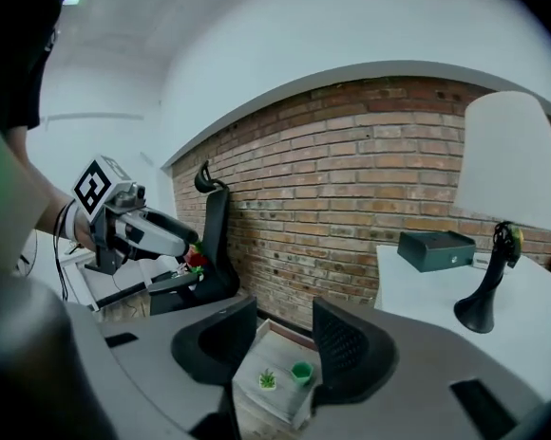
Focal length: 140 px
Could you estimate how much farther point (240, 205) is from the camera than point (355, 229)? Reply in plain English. Point (240, 205) is farther by 374 mm.
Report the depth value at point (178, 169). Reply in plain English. Looks like 1475 mm.
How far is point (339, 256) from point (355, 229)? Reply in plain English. They're about 148 mm apart.
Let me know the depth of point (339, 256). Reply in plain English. Close to 619 mm.
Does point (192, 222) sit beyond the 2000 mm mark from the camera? No.
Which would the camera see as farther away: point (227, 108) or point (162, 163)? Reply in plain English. The farther one is point (162, 163).
